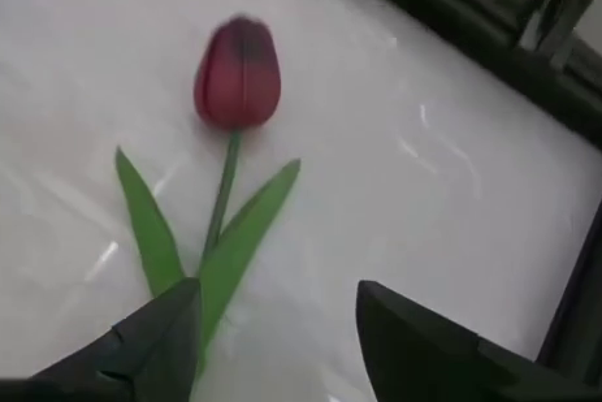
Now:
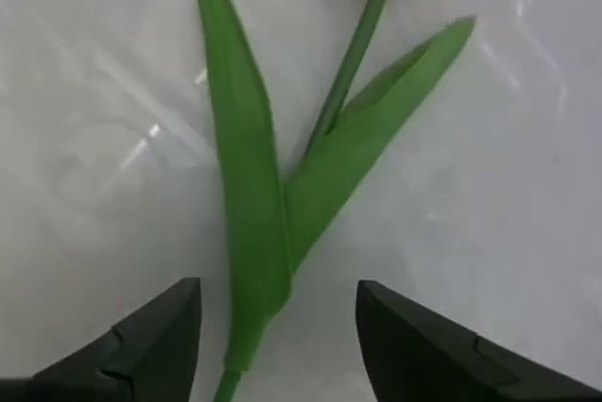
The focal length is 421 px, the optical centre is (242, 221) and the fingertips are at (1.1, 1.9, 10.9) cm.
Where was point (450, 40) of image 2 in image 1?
[285, 177]
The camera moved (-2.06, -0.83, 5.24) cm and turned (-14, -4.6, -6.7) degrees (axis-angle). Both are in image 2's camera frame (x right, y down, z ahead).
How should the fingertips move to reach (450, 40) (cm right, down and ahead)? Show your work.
Match in image 1: (285, 177)
Lens distortion: small
With the camera's turn undone = (285, 177) rotated by (14, 4.6, 6.7) degrees = (335, 75)
Disparity in x = 335 − 450 = -115 px
Pixels from centre = 335 − 242 = 93 px
Depth = (focal length × move right − pixels from centre × move ahead) / disparity = (421 × (-2.06) − 93 × 5.24) / (-115) = (-867.26 − 487.32) / (-115) = -1354.58 / (-115) = 11.8 cm
Right of the camera = (x − centre x) × depth / focal length = (450 − 242) × 11.8 / 421 = 5.8 cm
Down from the camera = (y − centre y) × depth / focal length = (40 − 221) × 11.8 / 421 = -5.1 cm
From the fingertips = (right, down, depth) − fingertips = (5.8, -5.1, 11.8) − (1.1, 1.9, 10.9) = (4.7, -7.0, 0.9) cm
Is that point where the fingertips would close? no
